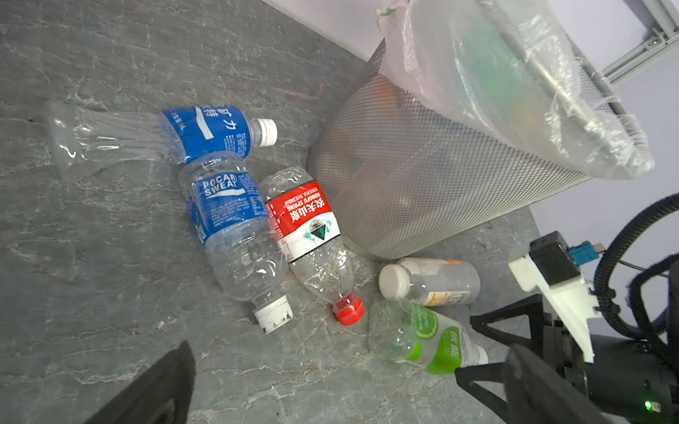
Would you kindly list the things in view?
In view are several plastic bottles, a mesh bin with a plastic liner, a black gripper with cables, and a grey floor.
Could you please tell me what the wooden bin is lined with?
The bin is actually made of mesh rather than wood, and it is lined with a clear plastic bag.
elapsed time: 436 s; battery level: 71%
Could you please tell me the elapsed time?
The elapsed time is 436 s.
is point <452, 210> closer than 440 millimetres to the camera
Answer yes or no.
yes
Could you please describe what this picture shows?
Several plastic bottles lie on a grey, marble-patterned floor beside a mesh bin lined with a clear plastic bag, with a black robotic gripper visible at the right.
Give me the range from the camera to the white-capped bottle at <428, 279>. Say it as you would aloud.
three hundred ninety-six millimetres
